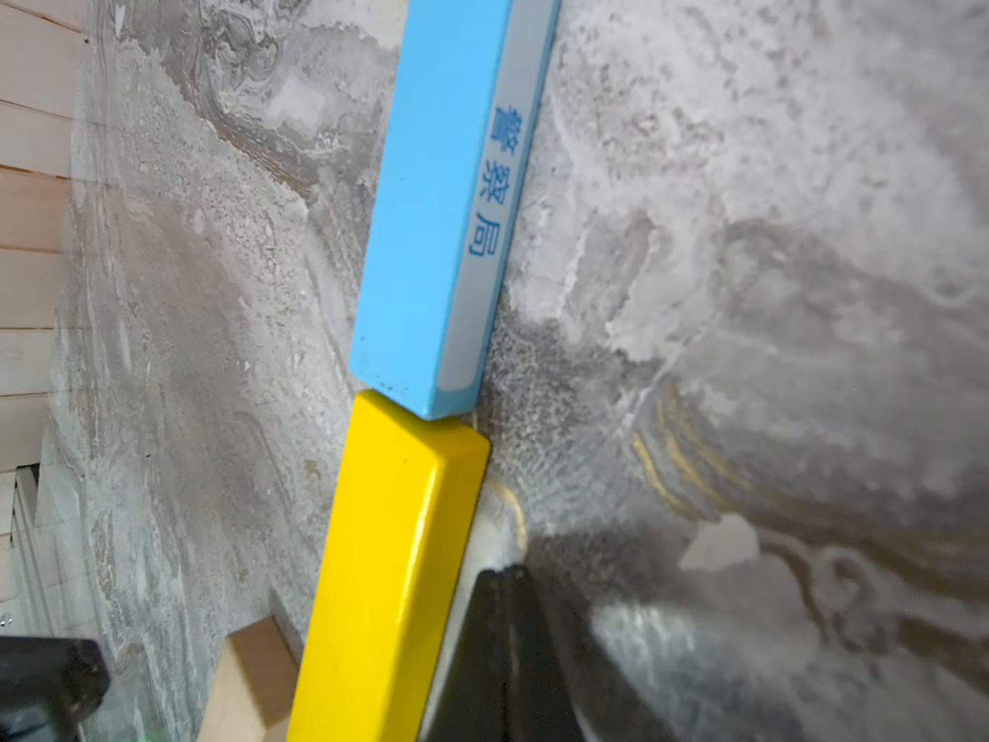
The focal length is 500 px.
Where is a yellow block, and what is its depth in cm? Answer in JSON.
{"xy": [413, 466], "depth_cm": 9.4}
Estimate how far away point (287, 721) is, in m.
0.134
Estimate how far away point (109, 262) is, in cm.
29.0
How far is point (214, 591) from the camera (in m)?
0.190
